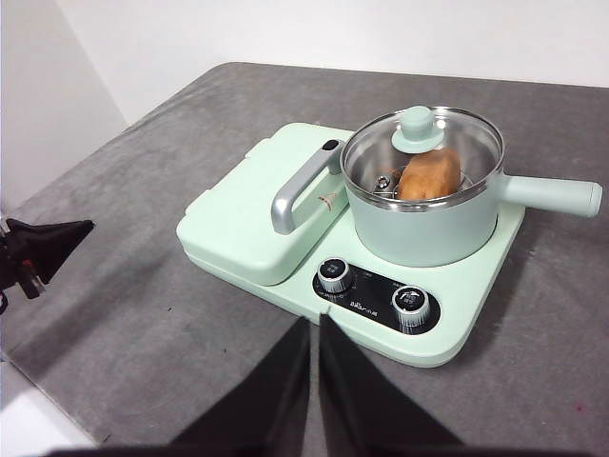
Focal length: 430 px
- the lid located at (375, 157) measured length: 6 inches.
- the chrome handle located at (326, 156) depth value: 19 inches.
- point-to-point distance the chrome handle located at (326, 156)–the lid located at (375, 157): 2 inches.
